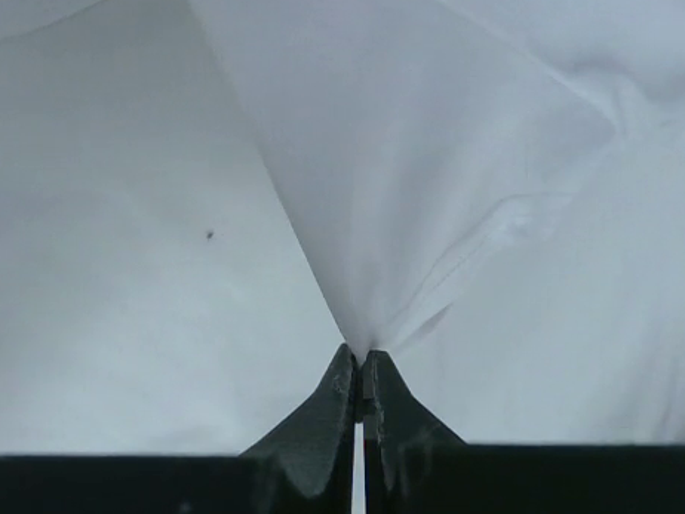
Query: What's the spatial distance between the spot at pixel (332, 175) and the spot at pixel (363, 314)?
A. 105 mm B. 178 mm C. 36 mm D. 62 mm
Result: D. 62 mm
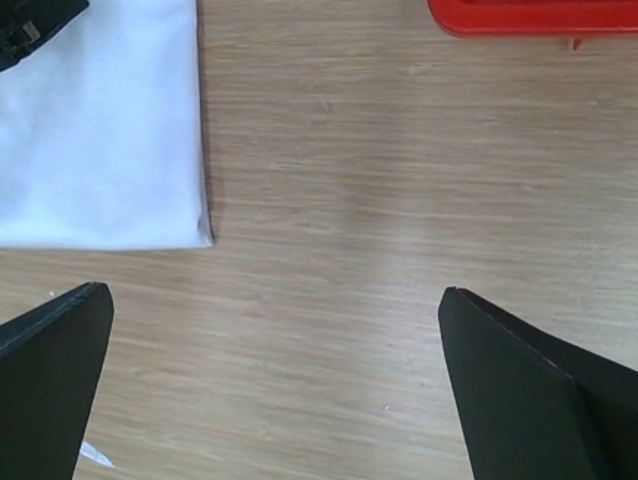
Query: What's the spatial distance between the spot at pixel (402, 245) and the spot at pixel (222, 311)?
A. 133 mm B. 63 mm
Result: A. 133 mm
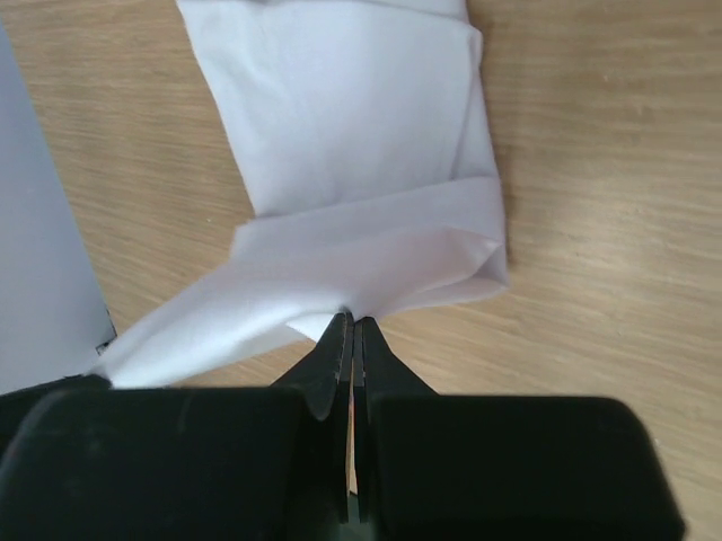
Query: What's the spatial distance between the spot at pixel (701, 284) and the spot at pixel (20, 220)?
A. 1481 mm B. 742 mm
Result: B. 742 mm
